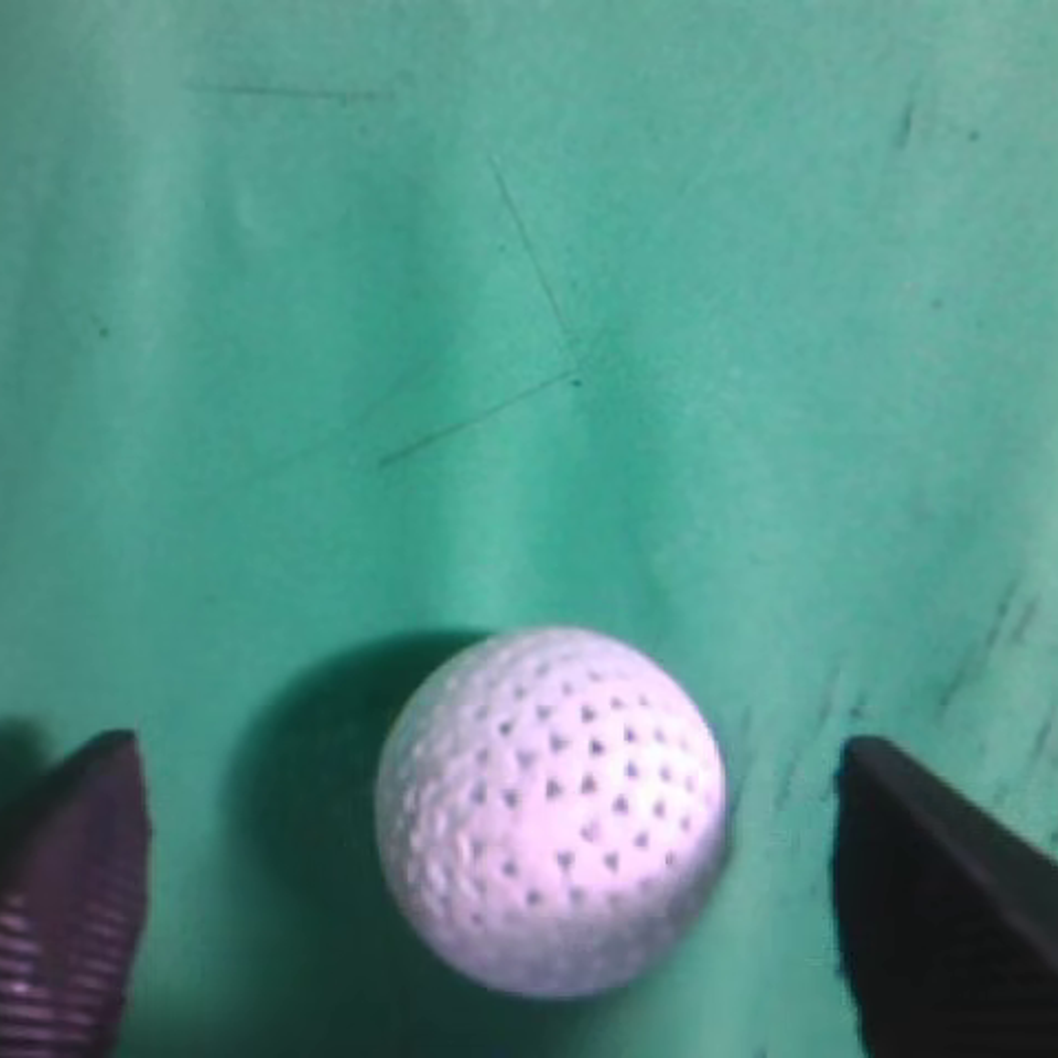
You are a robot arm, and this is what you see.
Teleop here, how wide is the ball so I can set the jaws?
About 0.039 meters.
